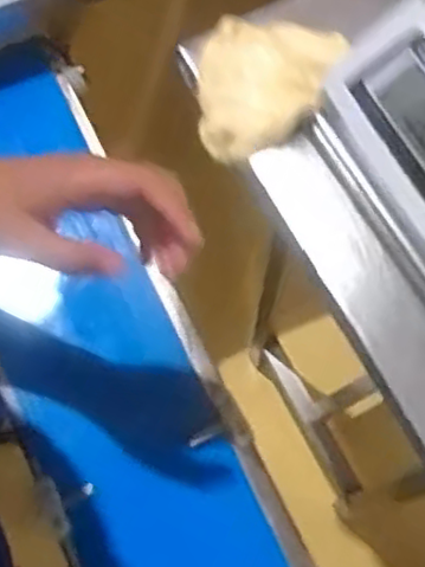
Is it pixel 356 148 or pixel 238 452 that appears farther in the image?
pixel 238 452

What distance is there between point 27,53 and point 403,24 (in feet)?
1.406

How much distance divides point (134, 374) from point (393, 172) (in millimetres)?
296

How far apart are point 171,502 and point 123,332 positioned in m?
0.146

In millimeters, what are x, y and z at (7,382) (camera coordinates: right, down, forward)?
(-177, 86, 668)

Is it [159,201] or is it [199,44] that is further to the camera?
[199,44]

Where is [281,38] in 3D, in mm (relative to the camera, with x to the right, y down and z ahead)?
(51, -181, 569)

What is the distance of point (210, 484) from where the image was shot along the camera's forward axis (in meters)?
0.658

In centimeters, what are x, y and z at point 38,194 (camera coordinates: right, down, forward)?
(-9.4, -4.8, 41.1)

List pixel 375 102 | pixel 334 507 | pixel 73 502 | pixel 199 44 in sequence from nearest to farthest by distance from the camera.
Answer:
1. pixel 375 102
2. pixel 199 44
3. pixel 73 502
4. pixel 334 507

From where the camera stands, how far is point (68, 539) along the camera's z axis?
2.060 feet

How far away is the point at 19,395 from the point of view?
2.195ft

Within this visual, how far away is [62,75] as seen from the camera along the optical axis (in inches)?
30.17

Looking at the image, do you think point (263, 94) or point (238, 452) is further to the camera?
point (238, 452)

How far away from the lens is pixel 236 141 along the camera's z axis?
54.3 cm

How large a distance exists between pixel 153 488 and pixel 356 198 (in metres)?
0.301

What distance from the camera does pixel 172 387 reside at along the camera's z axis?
2.210 ft

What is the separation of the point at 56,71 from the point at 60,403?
333mm

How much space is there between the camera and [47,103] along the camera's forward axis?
77.5 cm

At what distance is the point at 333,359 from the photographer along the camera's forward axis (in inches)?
65.47

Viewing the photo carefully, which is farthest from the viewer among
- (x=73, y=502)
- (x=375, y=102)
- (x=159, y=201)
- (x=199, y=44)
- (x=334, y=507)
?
(x=334, y=507)

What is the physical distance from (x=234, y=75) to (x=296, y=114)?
57 mm

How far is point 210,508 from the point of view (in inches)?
25.90
